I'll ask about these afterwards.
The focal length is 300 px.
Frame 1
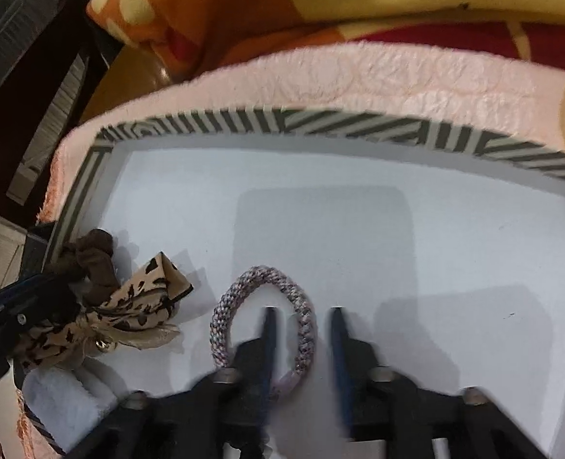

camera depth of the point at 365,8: 14.4 cm.
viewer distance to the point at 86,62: 39.1 cm.
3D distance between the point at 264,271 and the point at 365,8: 16.8 cm.
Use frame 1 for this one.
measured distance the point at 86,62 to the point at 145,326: 51.8 cm.
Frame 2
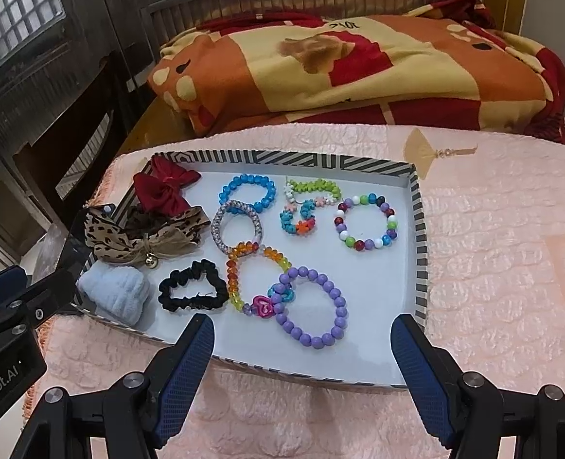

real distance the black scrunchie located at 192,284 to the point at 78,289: 12.4 cm.
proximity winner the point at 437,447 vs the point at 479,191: The point at 437,447.
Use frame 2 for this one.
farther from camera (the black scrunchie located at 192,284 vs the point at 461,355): The black scrunchie located at 192,284.
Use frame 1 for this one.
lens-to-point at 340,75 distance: 15.3 cm.
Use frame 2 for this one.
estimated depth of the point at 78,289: 24.9 cm.
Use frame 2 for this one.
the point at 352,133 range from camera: 34.9 cm.
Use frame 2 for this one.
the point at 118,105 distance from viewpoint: 61.9 cm.
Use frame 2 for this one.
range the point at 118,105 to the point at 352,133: 59.4 cm.
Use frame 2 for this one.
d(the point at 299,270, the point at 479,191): 23.9 cm.
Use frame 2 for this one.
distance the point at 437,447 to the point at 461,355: 8.1 cm.
